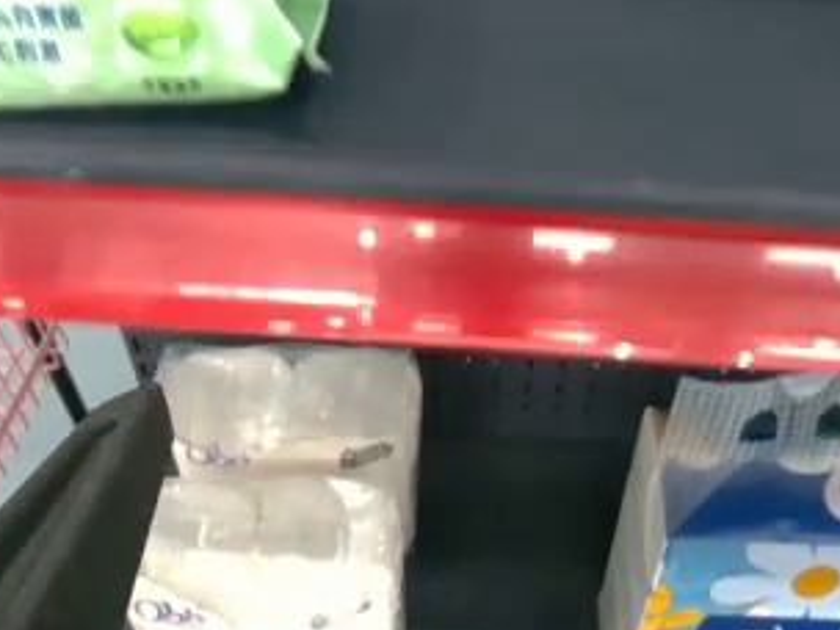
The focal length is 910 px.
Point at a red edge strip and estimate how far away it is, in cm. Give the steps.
Position in the image: (390, 241)
Edge pixels: (458, 345), (468, 210)
Size in pixels = √((468 − 458)² + (345 − 210)²) = 135 px
True size ≈ 3.7 cm
Distance = focal length × true size / size in pixels = 910 × 3.7 / 135 = 24.9 cm
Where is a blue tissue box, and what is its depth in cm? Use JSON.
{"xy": [766, 600], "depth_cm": 47.7}
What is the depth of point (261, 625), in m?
0.498
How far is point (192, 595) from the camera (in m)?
0.486
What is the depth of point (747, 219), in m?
0.249
